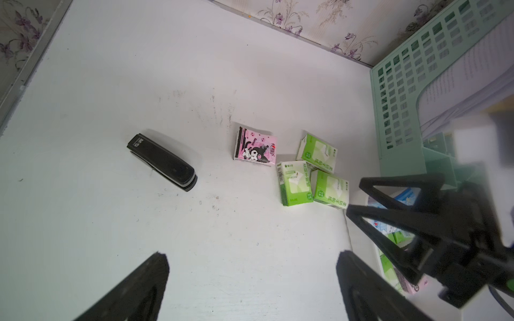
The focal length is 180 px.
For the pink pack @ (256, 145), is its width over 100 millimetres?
no

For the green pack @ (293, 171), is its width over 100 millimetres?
no

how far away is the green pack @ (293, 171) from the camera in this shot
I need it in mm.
324

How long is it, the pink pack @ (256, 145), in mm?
71

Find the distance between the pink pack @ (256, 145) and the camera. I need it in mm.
316

